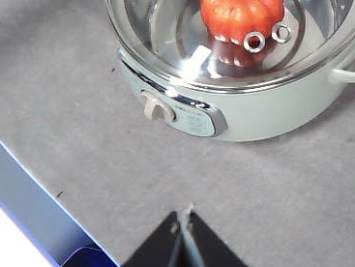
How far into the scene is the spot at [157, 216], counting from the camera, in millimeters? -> It's roughly 456 millimeters from the lens.
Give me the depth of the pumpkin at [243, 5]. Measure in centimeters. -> Close to 40.8 centimeters.
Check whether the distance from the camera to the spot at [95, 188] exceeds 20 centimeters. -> yep
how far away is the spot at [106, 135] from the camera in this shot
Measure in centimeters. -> Maybe 49.7 centimeters.
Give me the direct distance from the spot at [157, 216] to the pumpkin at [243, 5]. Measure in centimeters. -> 22.8 centimeters
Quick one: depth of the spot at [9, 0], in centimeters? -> I'd estimate 58.9 centimeters.
